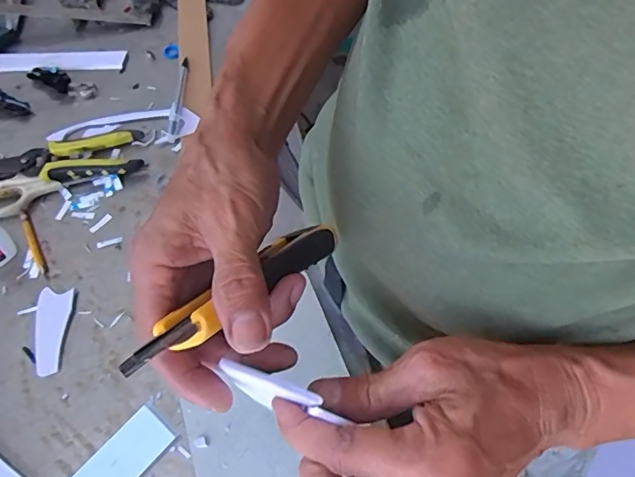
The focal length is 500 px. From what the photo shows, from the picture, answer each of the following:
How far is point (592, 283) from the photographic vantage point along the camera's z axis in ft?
0.781

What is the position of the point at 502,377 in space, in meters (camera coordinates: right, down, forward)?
(0.084, 0.063, 0.228)

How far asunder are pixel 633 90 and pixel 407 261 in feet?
0.439

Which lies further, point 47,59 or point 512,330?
point 47,59

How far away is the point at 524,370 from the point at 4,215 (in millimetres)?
511

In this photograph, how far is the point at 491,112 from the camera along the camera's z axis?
0.698ft

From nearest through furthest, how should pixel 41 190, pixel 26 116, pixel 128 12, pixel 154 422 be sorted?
1. pixel 154 422
2. pixel 41 190
3. pixel 26 116
4. pixel 128 12

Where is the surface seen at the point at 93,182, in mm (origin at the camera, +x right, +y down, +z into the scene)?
(-241, -61, 540)

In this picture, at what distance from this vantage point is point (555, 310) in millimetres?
249

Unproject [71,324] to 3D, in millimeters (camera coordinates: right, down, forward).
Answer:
(-220, 77, 449)

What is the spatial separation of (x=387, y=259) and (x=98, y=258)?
12.72 inches

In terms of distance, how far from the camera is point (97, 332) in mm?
447

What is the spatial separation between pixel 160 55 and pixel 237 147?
480mm

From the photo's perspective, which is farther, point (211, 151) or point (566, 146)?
point (211, 151)

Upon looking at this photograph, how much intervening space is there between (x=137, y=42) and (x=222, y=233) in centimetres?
54.9

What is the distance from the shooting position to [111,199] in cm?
53.2

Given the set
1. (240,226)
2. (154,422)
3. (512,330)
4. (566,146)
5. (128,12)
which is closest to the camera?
(566,146)

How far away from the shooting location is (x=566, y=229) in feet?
0.713

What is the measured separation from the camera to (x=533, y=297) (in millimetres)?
250

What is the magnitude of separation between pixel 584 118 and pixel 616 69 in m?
0.023

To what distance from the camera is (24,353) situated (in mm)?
437

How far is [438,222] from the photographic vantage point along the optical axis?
25.1cm
